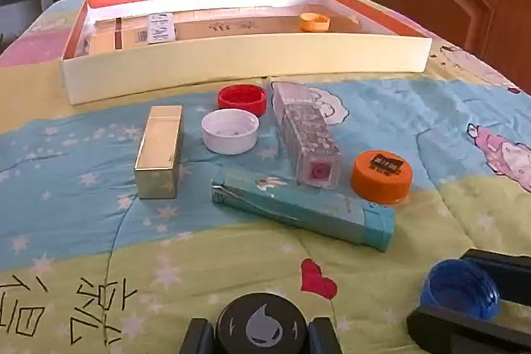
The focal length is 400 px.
Operator: If a tool sweeps the orange lid at pixel (382, 177) leftward in the camera image, does the orange lid at pixel (382, 177) get closer to the black round lid at pixel (261, 348)?
Robot: yes
Operator: To keep the gold box at pixel (158, 152) in view, which half of the photo should you cover, the left or right?
Robot: right
Operator: Pulling the gold box at pixel (158, 152) toward the side edge of the photo it's closest to: left or right?
Robot: left
Operator: If y increases upward from the bottom of the image, is the y of the red cap at pixel (242, 98) minus the y of the orange lid at pixel (382, 177) positive or negative?
Robot: positive
Operator: With pixel rows counted downward from the top edge, which has the larger row number, the red cap at pixel (242, 98) or the small orange cap at pixel (314, 23)?
Robot: the red cap
Operator: Scanning the picture right to left like Arabic text, which would you reach first, the white cap at pixel (229, 130) or the orange lid at pixel (382, 177)?
Robot: the orange lid
